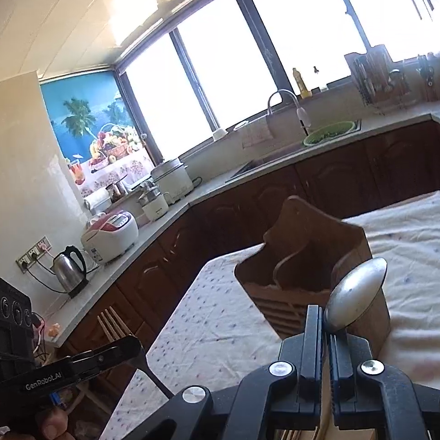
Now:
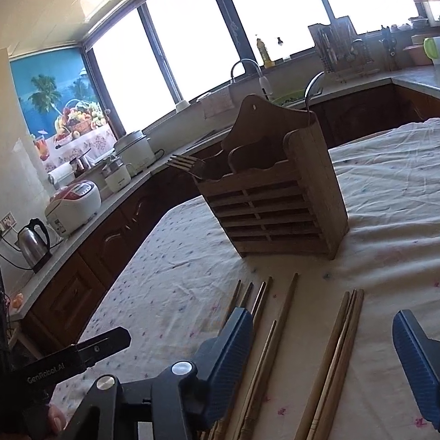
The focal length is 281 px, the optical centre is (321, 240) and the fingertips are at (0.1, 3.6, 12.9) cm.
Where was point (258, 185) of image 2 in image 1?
[304, 303]
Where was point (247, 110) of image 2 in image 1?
[290, 212]
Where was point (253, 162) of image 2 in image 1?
[298, 276]
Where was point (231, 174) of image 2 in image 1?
[276, 287]
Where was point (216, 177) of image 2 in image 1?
[260, 282]
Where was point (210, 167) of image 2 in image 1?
[253, 266]
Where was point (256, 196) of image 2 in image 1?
[302, 310]
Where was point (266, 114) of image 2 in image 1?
[310, 220]
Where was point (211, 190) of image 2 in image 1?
[256, 293]
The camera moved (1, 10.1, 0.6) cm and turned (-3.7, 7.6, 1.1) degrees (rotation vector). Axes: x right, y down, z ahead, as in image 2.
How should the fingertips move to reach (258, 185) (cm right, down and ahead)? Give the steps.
Match in image 1: (304, 303)
Lens distortion: small
With the camera's turn undone = (304, 303) rotated by (3.7, -7.6, -1.1) degrees = (268, 286)
Shift in y = 286 - 185 = 101 px
Pixels from centre = 286 - 240 = 46 px
Depth = (focal length * move down - pixels from centre * move ahead) / shift = (281 * 10.1 - 46 * 0.6) / 101 = (2838.1 - 27.6) / 101 = 2810.5 / 101 = 27.8 cm
Right of the camera: about -6.4 cm
Down from the camera: about -5.6 cm
From the fingertips = (right, down, depth) - fingertips = (-6.4, -5.6, 27.8) - (0.1, 3.6, 12.9) = (-6.5, -9.2, 14.9) cm
Is that point where the fingertips would close? no
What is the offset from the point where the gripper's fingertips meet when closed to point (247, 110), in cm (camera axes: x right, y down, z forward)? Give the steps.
Match in image 1: (290, 212)
Lens distortion: too large to triangulate
Depth: about 29.3 cm
Right of the camera: about -8.5 cm
Down from the camera: about -15.2 cm
From the fingertips = (right, down, depth) - fingertips = (-8.5, -15.2, 29.3) - (0.1, 3.6, 12.9) = (-8.6, -18.8, 16.4) cm
Is that point where the fingertips would close? no
